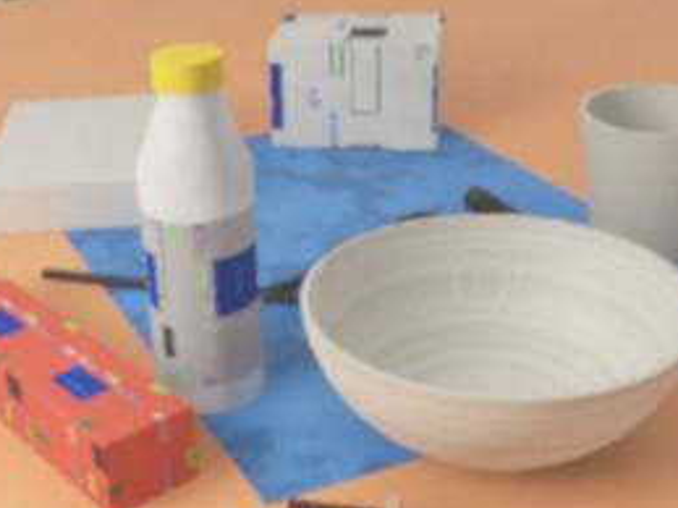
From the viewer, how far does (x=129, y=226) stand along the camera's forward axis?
738 mm

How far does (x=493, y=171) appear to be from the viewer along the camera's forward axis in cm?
80.6

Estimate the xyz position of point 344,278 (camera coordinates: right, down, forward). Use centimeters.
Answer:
(0.2, 1.2, 56.4)

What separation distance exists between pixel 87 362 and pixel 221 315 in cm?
6.2

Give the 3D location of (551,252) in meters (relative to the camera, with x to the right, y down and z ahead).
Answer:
(0.100, 0.000, 0.587)

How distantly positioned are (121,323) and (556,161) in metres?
0.33

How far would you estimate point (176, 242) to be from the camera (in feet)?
1.68

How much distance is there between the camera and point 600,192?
0.66 meters

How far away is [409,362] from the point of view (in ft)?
1.88

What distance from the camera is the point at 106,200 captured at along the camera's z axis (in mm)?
729

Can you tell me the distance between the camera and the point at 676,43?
1.05 metres

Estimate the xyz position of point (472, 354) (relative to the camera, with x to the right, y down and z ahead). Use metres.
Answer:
(0.063, 0.048, 0.584)

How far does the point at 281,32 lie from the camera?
841mm

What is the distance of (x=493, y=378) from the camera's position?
0.57 meters
